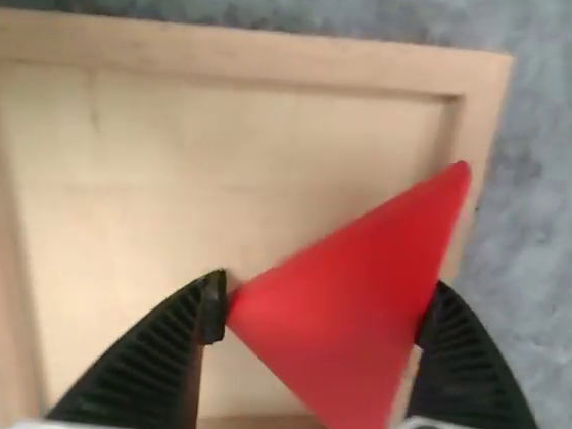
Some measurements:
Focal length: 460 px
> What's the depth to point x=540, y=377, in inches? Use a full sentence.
The camera is separated from point x=540, y=377 by 6.3 in.
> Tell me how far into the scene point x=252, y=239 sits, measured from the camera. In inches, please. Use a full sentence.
From the viewpoint of this photo, point x=252, y=239 is 4.6 in away.
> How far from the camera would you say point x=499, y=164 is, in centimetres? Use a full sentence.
Point x=499, y=164 lies at roughly 12.4 cm from the camera.
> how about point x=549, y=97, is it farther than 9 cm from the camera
yep
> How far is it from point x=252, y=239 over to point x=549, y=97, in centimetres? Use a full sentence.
distance from point x=252, y=239 to point x=549, y=97 is roughly 8.4 cm
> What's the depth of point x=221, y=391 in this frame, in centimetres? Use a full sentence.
Point x=221, y=391 is at a depth of 13.7 cm.
